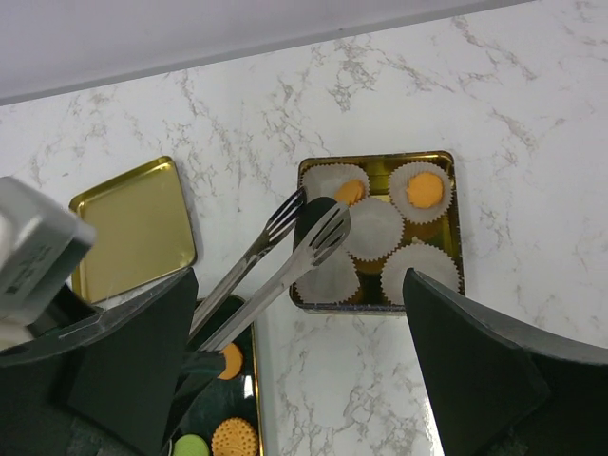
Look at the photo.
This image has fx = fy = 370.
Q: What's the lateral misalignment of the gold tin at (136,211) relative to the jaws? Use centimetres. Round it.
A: left by 23
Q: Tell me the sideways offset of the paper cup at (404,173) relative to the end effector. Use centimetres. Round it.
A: right by 12
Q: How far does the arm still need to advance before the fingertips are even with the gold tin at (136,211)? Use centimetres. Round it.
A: 28
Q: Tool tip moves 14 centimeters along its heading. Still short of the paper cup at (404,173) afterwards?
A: Yes
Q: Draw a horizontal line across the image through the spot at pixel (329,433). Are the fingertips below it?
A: No
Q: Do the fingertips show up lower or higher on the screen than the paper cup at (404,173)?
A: Lower
